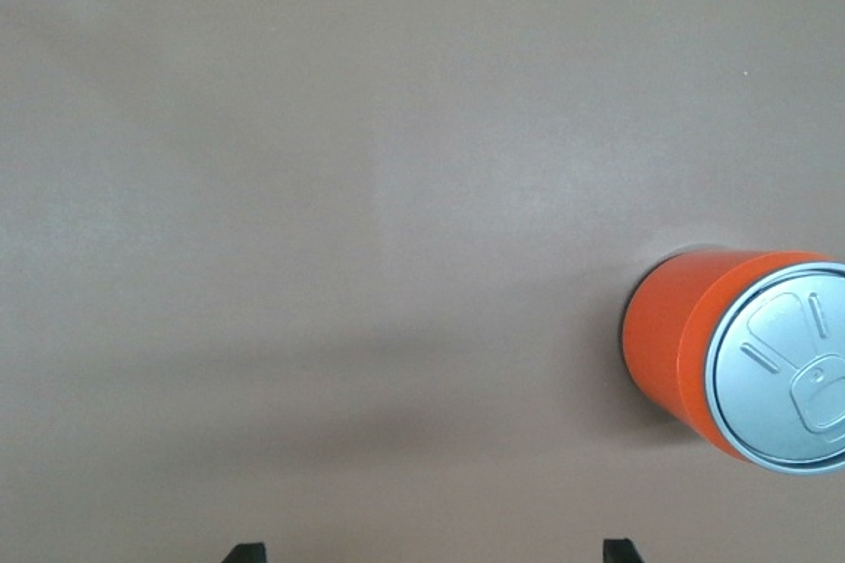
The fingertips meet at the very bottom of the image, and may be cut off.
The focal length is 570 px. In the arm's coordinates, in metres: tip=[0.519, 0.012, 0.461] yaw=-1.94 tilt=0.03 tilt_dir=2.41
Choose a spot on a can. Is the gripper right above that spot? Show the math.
Can: at (773, 363)
Spot straight below the gripper: (464, 334)
Error right in the image ≈ 0.236 m
Error up in the image ≈ 0.002 m
Image right, in the arm's axes = (cos(yaw), sin(yaw)) = (cos(-1.94), sin(-1.94)) = (-0.361, -0.933)
Image up, in the arm's axes = (-sin(yaw), cos(yaw)) = (0.933, -0.361)
Move = error right × image right + error up × image up = 0.236 × (-0.361, -0.933) + 0.002 × (0.933, -0.361) = (-0.083, -0.221) m
Target = tip + move = (0.519, 0.012) + (-0.083, -0.221) = (0.436, -0.209) m
Length of the move = √((-0.083)² + (-0.221)²) = 0.236 m
Lined up (within 0.02 m)? 0.236 ≥ 0.02, so no
